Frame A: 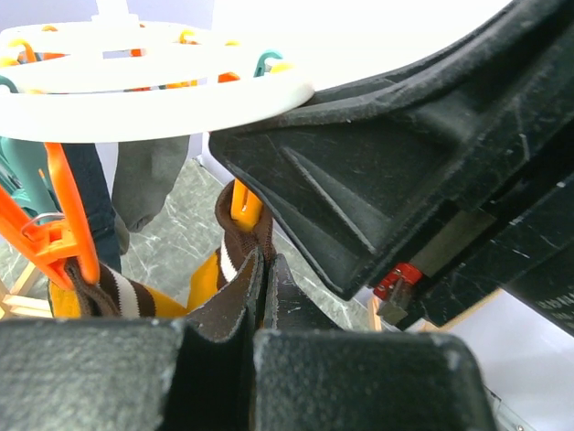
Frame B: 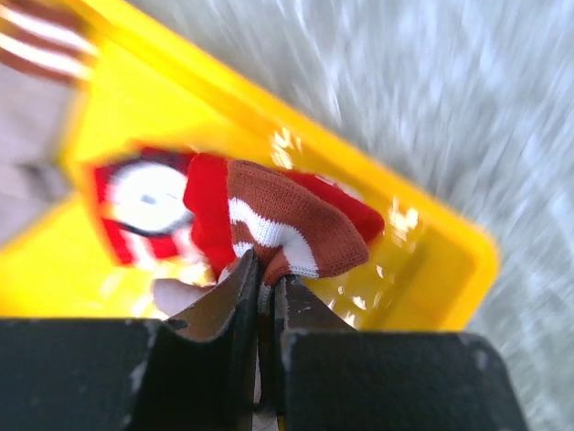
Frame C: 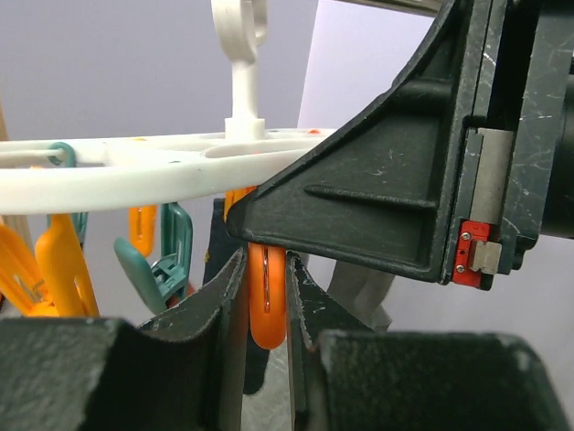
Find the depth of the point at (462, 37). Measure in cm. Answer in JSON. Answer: {"value_cm": 11.1}
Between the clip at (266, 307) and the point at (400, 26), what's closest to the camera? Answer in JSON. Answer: {"value": "clip at (266, 307)"}
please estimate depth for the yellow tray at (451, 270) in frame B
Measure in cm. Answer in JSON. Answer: {"value_cm": 19.8}
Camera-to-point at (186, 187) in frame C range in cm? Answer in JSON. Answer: {"value_cm": 11.3}
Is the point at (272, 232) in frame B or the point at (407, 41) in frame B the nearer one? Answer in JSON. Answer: {"value": "point at (272, 232) in frame B"}
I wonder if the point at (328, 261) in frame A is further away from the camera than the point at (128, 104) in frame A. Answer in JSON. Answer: {"value": true}
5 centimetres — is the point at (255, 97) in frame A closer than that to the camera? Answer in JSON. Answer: {"value": false}
